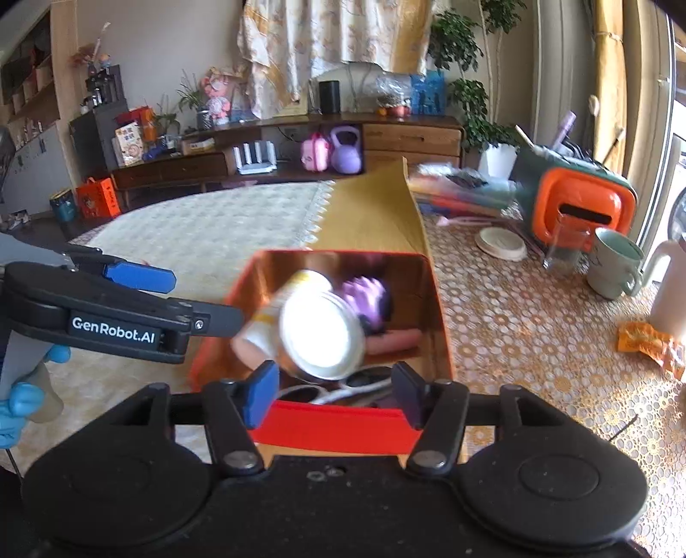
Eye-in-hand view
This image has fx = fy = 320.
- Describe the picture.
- Black gripper jaws with blue tips are over a red box of assorted items on a table, with another gripper at the left and a cluttered room behind.
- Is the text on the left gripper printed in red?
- No, it's white.
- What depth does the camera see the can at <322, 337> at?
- 251 millimetres
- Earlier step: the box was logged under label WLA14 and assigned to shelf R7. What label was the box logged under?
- WLA14
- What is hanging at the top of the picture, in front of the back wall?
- It is a pale curtain with a yellowish floral pattern.
